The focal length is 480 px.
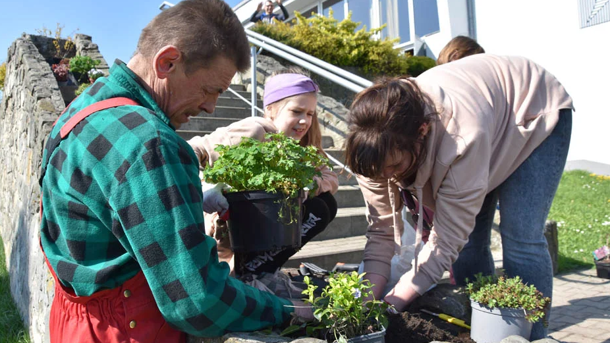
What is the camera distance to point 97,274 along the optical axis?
1236mm

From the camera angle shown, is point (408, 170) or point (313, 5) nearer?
point (408, 170)

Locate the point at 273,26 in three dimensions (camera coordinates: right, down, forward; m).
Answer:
(-0.58, -2.70, 9.05)

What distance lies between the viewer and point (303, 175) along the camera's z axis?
1782 mm

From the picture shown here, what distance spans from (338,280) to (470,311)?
93 centimetres

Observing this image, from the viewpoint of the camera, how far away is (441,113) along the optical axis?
6.11ft

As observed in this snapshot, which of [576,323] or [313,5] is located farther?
[313,5]

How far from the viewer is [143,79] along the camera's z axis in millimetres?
1344

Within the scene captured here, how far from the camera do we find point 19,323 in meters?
3.40

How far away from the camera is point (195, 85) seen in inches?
53.1

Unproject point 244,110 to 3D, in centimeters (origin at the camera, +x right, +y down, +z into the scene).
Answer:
(-84, -85, 670)

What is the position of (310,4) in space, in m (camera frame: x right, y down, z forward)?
(0.17, -5.10, 14.78)

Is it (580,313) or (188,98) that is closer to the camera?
(188,98)

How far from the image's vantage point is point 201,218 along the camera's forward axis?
3.99 feet

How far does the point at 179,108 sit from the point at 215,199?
0.43m

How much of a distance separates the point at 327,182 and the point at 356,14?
11.9 m

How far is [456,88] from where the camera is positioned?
1.94 metres

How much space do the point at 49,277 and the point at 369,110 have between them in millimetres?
1833

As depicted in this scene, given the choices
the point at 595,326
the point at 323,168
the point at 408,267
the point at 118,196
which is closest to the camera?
the point at 118,196

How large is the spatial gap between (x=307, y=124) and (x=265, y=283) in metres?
1.00

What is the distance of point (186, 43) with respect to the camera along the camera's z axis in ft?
4.17

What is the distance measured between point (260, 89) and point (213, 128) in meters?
1.80

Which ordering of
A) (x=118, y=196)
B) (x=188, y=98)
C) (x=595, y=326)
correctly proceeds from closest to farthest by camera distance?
(x=118, y=196) < (x=188, y=98) < (x=595, y=326)
